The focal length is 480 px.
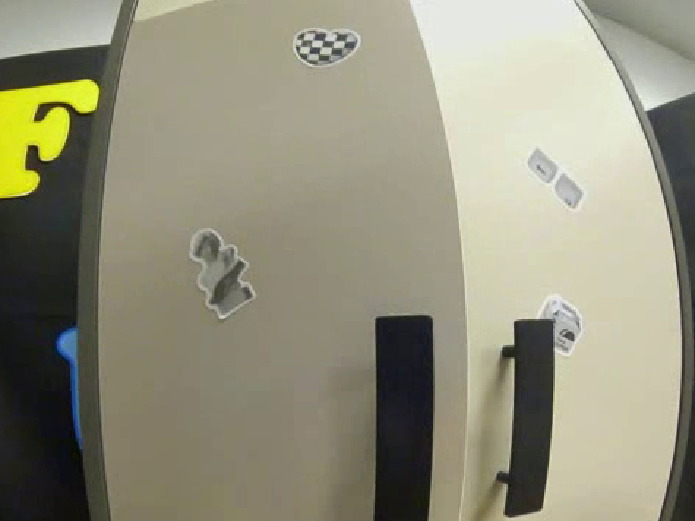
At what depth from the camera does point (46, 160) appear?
2.642 ft

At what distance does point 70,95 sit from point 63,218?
1.126 ft

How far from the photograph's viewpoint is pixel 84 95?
2.838 ft

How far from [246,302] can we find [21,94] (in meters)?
0.982

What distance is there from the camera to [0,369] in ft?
2.219

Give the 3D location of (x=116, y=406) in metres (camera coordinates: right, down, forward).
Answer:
(-0.156, 0.109, 0.273)

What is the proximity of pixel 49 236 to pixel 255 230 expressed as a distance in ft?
2.349

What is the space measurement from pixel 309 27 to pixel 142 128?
5.97 inches

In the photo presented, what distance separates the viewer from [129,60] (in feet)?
1.171

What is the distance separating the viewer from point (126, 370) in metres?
0.277

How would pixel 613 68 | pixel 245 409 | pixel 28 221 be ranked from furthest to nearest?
pixel 28 221 → pixel 613 68 → pixel 245 409

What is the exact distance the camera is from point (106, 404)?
10.85 inches

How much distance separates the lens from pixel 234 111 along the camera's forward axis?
30.1 centimetres

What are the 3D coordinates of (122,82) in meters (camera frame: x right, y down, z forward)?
(-0.184, -0.186, 0.350)

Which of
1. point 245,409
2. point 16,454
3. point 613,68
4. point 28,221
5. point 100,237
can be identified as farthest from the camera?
point 28,221

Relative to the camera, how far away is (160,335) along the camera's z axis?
276 millimetres

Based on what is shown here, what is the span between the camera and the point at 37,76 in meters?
0.839

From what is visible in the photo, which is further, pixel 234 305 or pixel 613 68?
pixel 613 68

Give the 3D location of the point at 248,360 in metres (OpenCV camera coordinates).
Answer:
(-0.057, 0.065, 0.258)

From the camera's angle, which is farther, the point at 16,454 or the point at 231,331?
the point at 16,454

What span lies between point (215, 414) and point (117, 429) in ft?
0.266

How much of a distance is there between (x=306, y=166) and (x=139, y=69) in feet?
0.678

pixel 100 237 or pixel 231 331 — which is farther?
pixel 100 237
